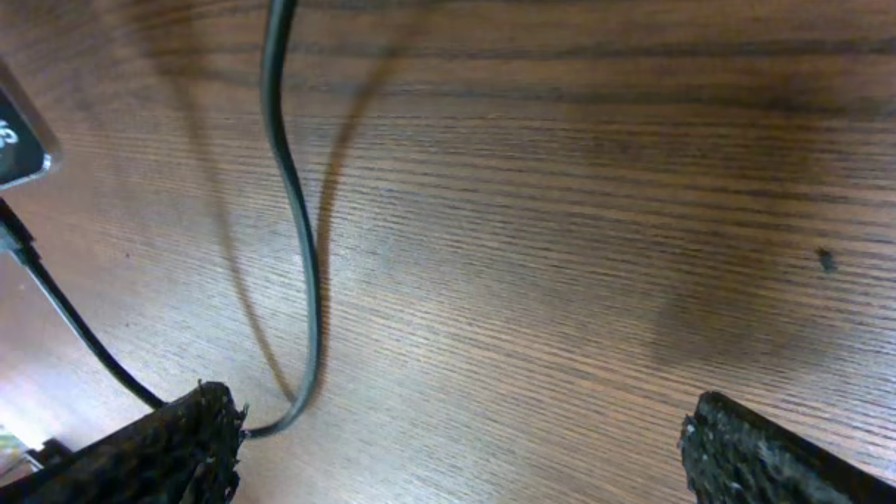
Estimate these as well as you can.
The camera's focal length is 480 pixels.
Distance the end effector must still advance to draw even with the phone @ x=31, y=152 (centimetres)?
The phone @ x=31, y=152 is 7.5 cm ahead.
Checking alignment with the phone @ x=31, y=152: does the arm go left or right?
I'd say left.
